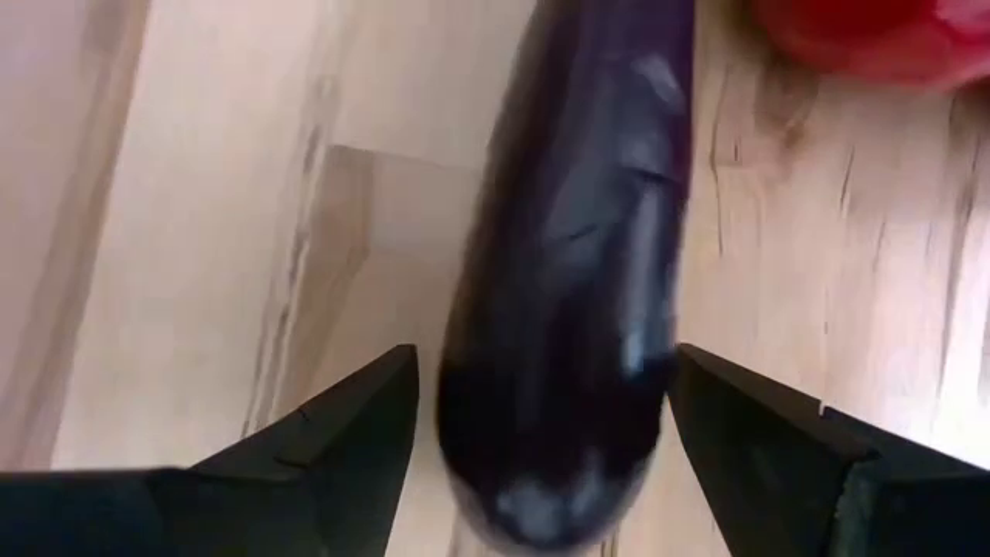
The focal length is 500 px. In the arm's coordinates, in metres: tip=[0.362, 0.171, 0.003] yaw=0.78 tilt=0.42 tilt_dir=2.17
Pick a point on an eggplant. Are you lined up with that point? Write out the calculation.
Eggplant: at (566, 296)
Spot straight below the gripper: (553, 365)
Error right in the image ≈ 0.001 m
Error up in the image ≈ 0.015 m
Image right, in the arm's axes = (cos(yaw), sin(yaw)) = (cos(0.78), sin(0.78)) = (0.711, 0.703)
Image up, in the arm's axes = (-sin(yaw), cos(yaw)) = (-0.703, 0.711)
Move = error right × image right + error up × image up = 0.001 × (0.711, 0.703) + 0.015 × (-0.703, 0.711) = (-0.010, 0.011) m
New position = tip + move = (0.362, 0.171) + (-0.010, 0.011) = (0.352, 0.182) m
Length of the move = √((-0.010)² + 0.011²) = 0.015 m
Lined up (within 0.02 m)? 0.015 < 0.02, so yes
